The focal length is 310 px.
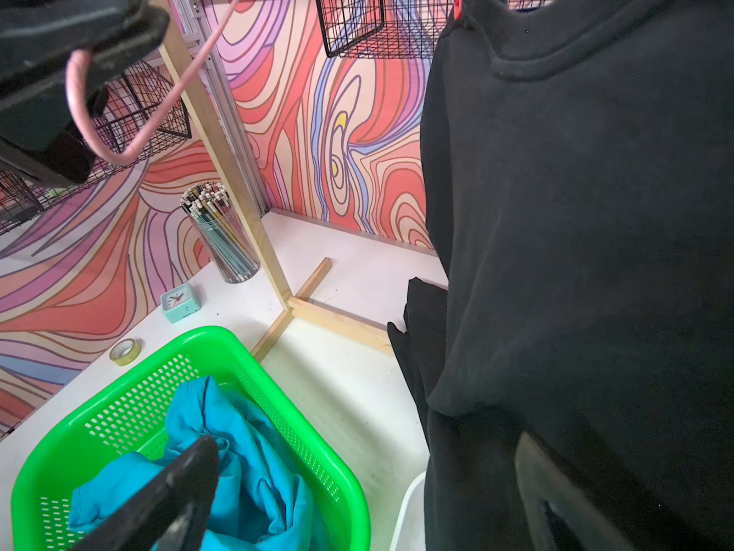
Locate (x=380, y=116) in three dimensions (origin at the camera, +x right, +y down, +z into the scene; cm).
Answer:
(2.6, -28.0, 58.1)

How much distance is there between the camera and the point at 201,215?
56.1cm

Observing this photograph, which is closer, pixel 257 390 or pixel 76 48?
pixel 76 48

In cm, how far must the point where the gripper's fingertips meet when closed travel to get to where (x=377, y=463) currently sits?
35.7

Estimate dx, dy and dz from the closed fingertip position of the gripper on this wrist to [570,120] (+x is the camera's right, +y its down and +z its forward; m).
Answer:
(0.069, -0.104, 0.018)

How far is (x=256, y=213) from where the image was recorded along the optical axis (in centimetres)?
43.9

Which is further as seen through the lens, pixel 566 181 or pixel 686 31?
pixel 566 181

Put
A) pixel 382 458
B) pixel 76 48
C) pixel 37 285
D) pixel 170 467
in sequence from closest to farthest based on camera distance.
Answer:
pixel 170 467 < pixel 76 48 < pixel 382 458 < pixel 37 285

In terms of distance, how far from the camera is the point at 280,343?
552mm

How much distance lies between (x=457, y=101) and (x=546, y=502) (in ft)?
0.75

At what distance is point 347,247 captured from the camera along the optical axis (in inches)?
28.21

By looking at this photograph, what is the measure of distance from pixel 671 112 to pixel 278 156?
78.2 centimetres

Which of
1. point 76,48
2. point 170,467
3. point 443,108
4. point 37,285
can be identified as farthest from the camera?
point 37,285

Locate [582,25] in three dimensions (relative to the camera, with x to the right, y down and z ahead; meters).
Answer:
(0.075, -0.081, 0.106)

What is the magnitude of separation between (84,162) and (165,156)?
1.993 ft

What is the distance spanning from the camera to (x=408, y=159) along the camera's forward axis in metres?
0.61

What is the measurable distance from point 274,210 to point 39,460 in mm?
656

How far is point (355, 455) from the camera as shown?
0.41m

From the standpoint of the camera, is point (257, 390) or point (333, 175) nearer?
point (257, 390)

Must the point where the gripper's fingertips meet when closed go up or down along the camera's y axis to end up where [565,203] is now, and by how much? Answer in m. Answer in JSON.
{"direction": "up", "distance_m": 0.076}

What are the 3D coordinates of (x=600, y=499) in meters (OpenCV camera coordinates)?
(0.050, 0.044, 0.065)

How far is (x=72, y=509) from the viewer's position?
31.8cm

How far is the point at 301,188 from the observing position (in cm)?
79.8

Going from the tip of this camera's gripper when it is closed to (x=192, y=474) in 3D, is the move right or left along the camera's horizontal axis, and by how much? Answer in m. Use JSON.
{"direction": "left", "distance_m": 0.048}

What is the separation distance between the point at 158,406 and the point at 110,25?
1.590ft

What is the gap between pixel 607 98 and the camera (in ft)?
0.33

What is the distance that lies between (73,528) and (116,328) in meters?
0.43
